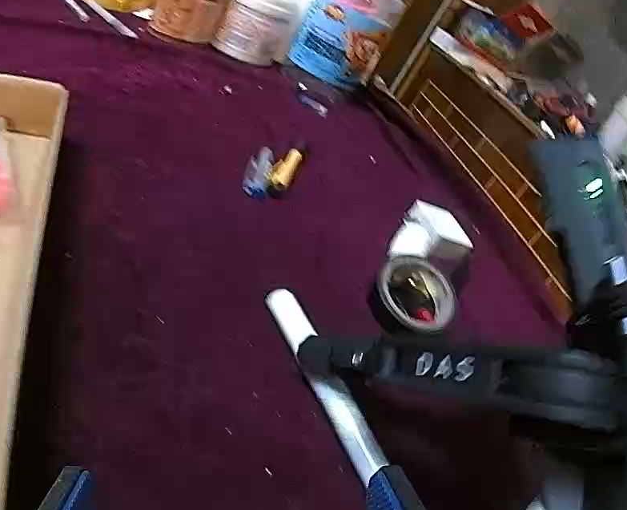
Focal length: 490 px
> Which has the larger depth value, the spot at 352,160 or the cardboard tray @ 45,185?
spot at 352,160
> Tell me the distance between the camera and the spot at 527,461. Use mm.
287
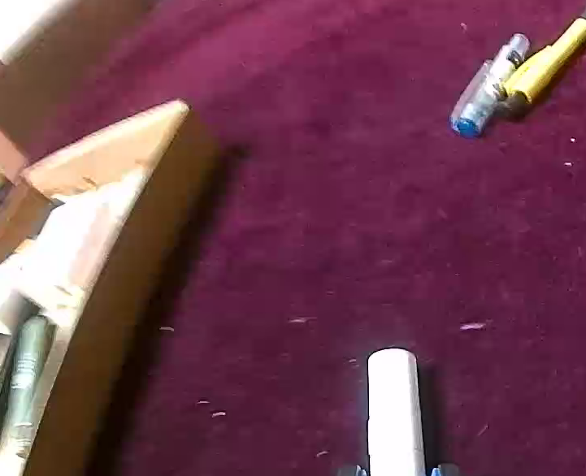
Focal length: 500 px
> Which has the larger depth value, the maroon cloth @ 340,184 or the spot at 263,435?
maroon cloth @ 340,184
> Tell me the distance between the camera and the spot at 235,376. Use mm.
174
